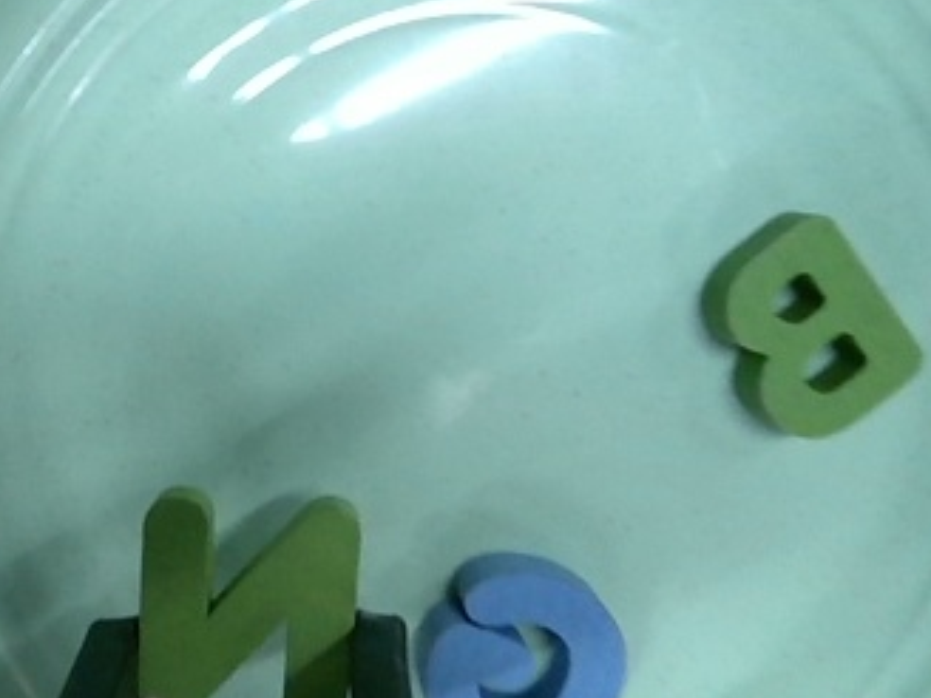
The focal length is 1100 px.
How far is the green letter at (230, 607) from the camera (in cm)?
15.3
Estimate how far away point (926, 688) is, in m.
0.169
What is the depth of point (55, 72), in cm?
15.5
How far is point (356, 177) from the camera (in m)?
0.163
